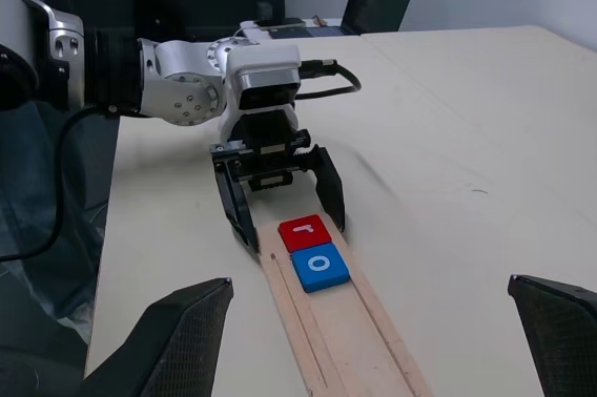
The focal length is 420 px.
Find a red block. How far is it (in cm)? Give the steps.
Location: (302, 233)
Edges: (283, 238), (325, 227)
Size in pixels = sqrt((325 - 283)**2 + (238 - 227)**2) = 43 px
Physical size ~ 3.2 cm
Depth = focal length * physical size / size in pixels = 420 * 3.2 / 43 = 31.3 cm
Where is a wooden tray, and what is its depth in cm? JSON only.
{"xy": [363, 378], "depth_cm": 22.5}
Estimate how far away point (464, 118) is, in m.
0.486
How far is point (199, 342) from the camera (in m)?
0.080
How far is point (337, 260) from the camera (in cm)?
27.8
